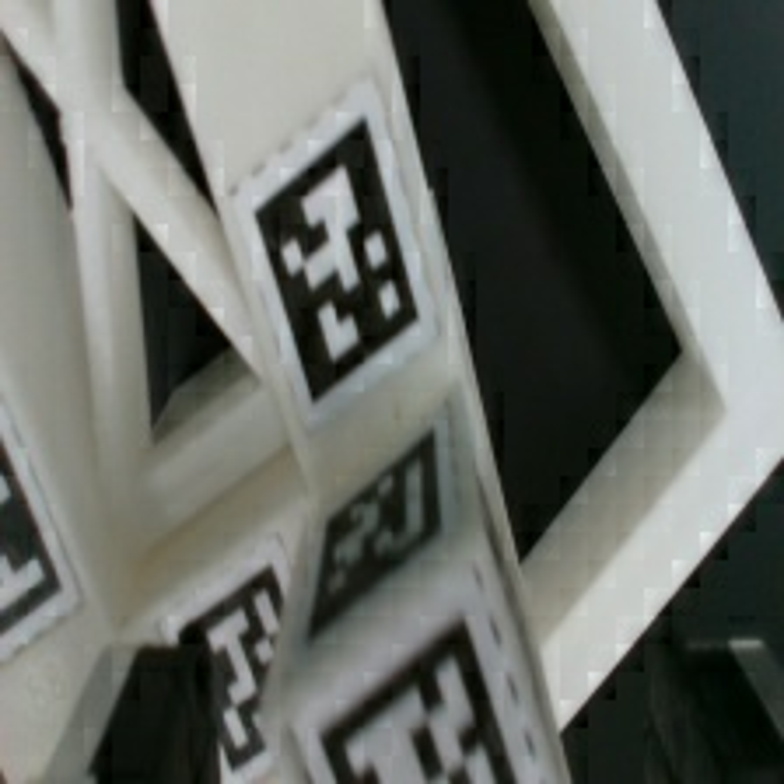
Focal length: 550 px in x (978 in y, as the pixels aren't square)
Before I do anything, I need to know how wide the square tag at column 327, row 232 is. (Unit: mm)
About 25 millimeters across.
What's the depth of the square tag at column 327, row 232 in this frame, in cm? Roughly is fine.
9 centimeters, roughly.
